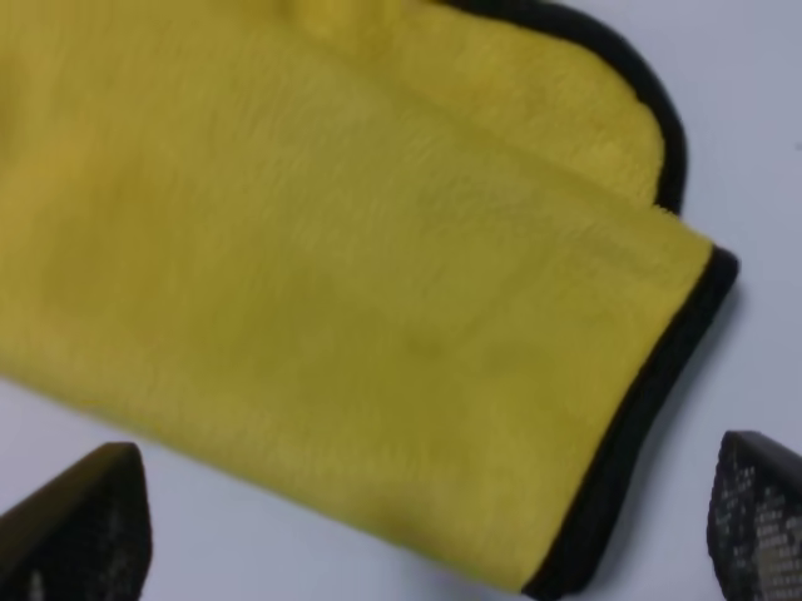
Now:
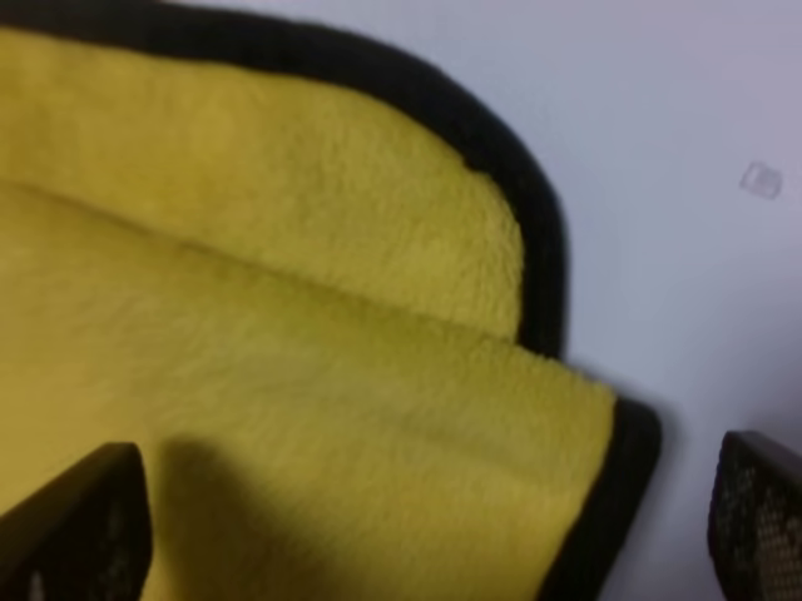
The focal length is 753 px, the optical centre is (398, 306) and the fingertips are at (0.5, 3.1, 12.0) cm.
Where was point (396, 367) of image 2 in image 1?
[582, 201]
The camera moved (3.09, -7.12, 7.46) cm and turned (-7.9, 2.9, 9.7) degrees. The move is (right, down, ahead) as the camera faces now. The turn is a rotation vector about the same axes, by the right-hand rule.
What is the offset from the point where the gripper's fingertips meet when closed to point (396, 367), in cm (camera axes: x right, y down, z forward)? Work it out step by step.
Same point in image 1: (582, 201)
Lens distortion: small
Without the rotation = (582, 201) rotated by (7.9, -2.9, -9.7) degrees = (518, 67)
Parallax in y = 67 - 367 = -300 px
Pixels from centre = 67 - 306 = -239 px
Depth = (focal length * move down - pixels from centre * move ahead) / parallax = (753 * (-7.12) - (-239) * 7.46) / (-300) = (-5361.36 - (-1782.94)) / (-300) = -3578.42 / (-300) = 11.9 cm
Right of the camera = (x - centre x) * depth / focal length = (396 - 398) * 11.9 / 753 = 0.0 cm
Down from the camera = (y - centre y) * depth / focal length = (367 - 306) * 11.9 / 753 = 1.0 cm
Offset = (right, down, depth) - fingertips = (0.0, 1.0, 11.9) - (0.5, 3.1, 12.0) = (-0.5, -2.1, -0.1) cm
Between the fingers? no
